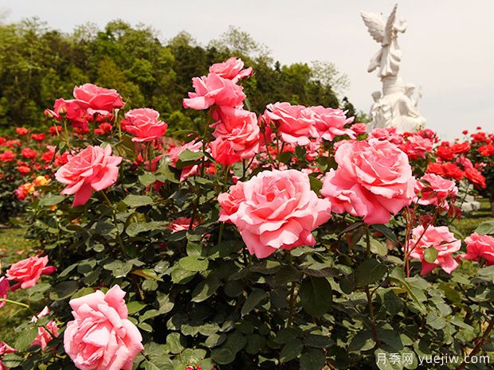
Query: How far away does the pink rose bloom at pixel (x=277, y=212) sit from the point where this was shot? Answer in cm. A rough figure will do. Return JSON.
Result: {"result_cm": 58}
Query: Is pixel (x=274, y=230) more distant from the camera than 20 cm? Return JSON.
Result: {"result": true}
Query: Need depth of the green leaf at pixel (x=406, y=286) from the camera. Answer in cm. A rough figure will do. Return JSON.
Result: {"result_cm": 61}
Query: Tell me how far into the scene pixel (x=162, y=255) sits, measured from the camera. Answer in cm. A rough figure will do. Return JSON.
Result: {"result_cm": 73}
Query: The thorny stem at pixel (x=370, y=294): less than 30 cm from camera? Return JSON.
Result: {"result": false}
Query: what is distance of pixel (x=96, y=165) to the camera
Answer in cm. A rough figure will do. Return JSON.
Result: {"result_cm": 66}
